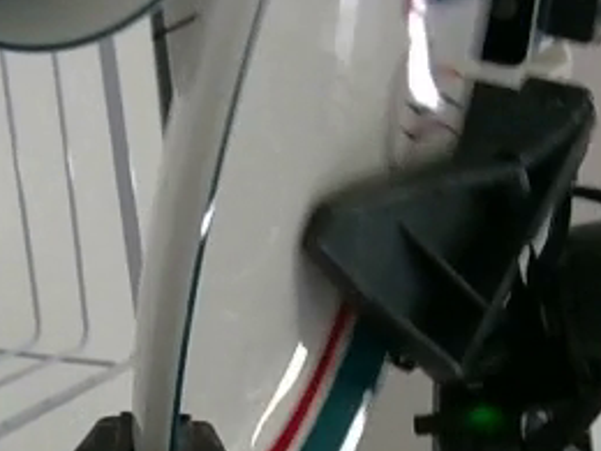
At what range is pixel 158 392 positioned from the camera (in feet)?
0.390

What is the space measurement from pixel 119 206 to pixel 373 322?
536 mm

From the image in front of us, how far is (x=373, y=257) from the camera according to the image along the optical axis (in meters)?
0.236

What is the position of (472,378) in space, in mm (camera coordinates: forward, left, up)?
(385, -72, -64)

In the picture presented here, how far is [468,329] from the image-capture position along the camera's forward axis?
0.283 metres

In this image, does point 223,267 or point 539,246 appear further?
point 539,246

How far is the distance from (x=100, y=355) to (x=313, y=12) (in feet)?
1.814

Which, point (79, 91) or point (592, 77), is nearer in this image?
point (79, 91)

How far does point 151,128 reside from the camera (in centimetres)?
85.2

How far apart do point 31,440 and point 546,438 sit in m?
0.341

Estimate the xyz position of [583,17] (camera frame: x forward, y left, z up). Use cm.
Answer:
(34.0, -9.8, 7.2)

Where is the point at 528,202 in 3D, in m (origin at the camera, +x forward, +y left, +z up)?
(0.295, -0.070, 0.006)

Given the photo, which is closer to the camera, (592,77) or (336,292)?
(336,292)

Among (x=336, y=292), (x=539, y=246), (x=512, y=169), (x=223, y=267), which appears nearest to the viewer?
(x=223, y=267)

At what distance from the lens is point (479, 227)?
0.284 metres

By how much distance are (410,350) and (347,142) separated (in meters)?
0.079

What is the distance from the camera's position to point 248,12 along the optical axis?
0.119m

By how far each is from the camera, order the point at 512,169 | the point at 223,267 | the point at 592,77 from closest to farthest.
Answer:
the point at 223,267
the point at 512,169
the point at 592,77

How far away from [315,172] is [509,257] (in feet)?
0.353

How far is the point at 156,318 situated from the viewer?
0.390 ft

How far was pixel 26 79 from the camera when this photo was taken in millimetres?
631

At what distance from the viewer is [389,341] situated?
0.873 ft

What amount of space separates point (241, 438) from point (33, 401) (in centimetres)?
41.0
